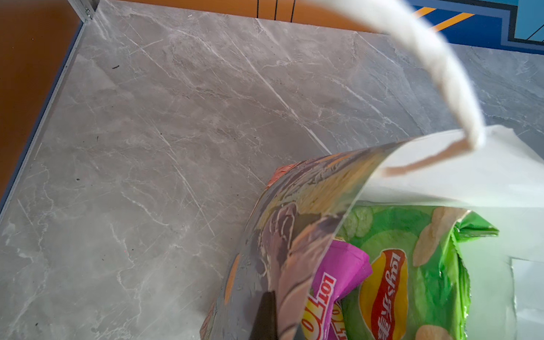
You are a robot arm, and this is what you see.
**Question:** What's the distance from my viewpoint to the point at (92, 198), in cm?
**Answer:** 35.6cm.

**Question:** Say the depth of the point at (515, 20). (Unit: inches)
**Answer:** 19.9in.

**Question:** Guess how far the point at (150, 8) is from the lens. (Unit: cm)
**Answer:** 48.8cm.

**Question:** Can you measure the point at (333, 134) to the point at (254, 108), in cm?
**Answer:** 14.4cm.

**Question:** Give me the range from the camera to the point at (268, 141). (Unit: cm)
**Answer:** 41.0cm.

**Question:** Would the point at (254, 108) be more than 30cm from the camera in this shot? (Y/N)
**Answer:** Y.

